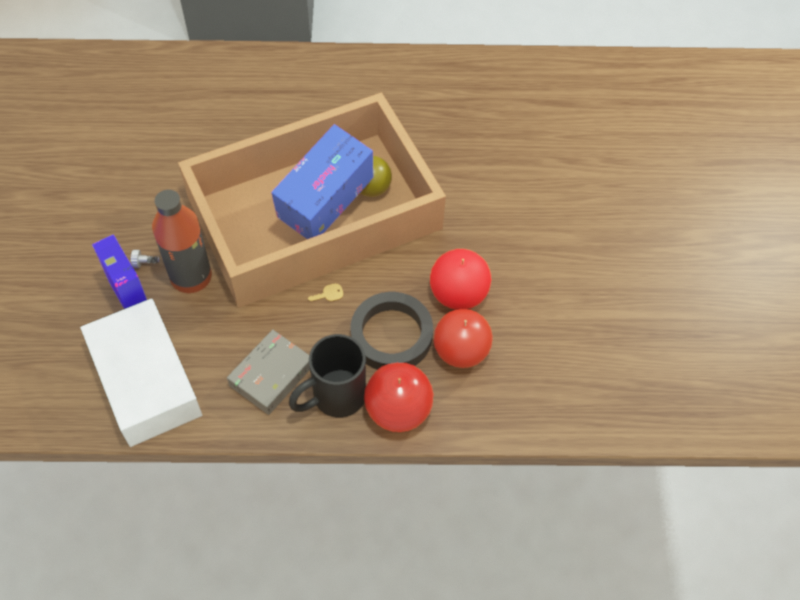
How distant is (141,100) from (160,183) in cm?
16.2

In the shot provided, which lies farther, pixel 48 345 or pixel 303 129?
pixel 303 129

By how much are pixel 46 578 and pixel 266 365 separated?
104.6 cm

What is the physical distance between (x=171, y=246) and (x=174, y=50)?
18.03 inches

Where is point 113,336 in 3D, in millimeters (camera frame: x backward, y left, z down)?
(-1199, 351, 45)

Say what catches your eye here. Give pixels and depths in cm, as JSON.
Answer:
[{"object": "bolt", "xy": [142, 259], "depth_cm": 129.9}]

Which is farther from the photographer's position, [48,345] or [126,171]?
[126,171]

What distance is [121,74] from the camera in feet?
4.883

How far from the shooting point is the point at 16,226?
1.342 m

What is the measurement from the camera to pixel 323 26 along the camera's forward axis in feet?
9.090

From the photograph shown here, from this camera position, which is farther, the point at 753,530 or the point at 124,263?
the point at 753,530

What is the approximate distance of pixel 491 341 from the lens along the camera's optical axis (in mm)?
1213

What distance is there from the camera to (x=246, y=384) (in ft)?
3.926

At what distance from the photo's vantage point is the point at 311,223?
1233 mm

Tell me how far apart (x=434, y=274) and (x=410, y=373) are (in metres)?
0.155

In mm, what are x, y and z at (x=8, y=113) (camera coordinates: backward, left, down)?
(-1445, 578, -275)

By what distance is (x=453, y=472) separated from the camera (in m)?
2.094

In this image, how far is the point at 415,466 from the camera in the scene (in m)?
2.099
